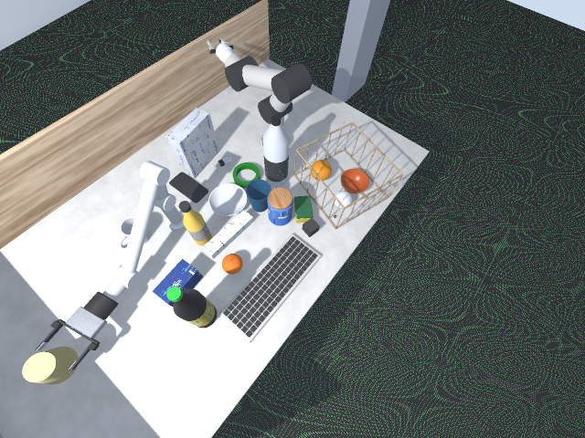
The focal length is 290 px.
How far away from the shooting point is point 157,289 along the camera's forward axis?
85.8 cm

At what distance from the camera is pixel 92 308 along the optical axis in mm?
776

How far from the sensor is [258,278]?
3.096 ft

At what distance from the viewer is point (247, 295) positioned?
3.012 feet

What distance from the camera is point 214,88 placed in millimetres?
1309

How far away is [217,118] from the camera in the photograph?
1.28m

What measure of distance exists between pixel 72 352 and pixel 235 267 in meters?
0.48

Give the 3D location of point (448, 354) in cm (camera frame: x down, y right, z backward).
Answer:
(78.7, 90.4, -168.0)

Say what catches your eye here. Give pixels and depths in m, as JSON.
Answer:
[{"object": "cube", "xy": [311, 227], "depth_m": 1.008}, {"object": "box", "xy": [194, 142], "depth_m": 1.018}, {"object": "bottle", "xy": [192, 307], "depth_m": 0.703}, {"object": "cup", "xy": [50, 366], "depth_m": 0.689}]

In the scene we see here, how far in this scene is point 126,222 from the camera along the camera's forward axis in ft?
3.15

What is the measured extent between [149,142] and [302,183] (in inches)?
25.89

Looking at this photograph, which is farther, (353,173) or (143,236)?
(353,173)

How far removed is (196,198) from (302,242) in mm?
426

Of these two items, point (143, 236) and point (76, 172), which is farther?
point (76, 172)

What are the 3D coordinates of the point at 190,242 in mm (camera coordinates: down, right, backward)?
(81, -355, -1009)

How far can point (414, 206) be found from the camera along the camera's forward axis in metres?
2.13

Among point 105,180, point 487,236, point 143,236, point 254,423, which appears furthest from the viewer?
point 487,236

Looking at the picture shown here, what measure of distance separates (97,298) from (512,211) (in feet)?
8.42
